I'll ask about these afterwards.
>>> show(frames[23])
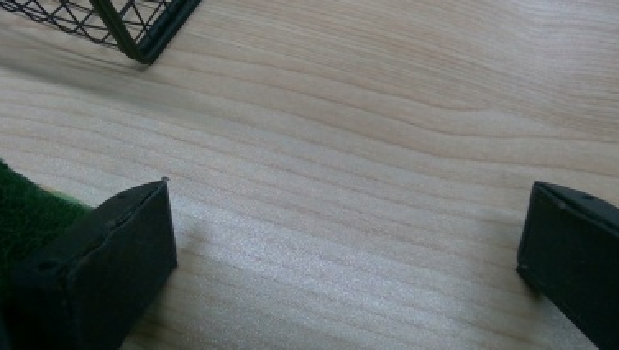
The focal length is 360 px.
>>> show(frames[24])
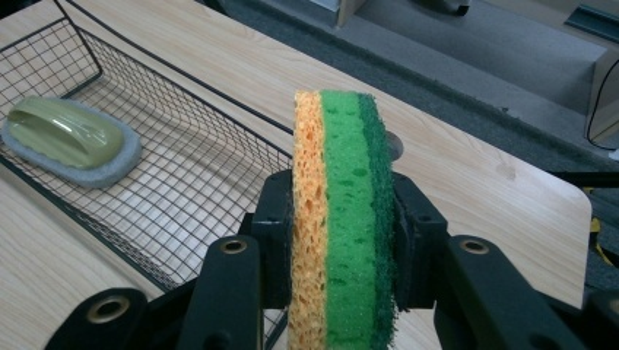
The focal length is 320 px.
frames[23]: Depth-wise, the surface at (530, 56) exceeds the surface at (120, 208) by 5.7 cm.
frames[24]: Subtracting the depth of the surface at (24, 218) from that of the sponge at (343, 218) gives -23.2 cm.
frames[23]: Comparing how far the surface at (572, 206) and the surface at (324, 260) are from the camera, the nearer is the surface at (572, 206).
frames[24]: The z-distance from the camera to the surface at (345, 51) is 140.4 cm.
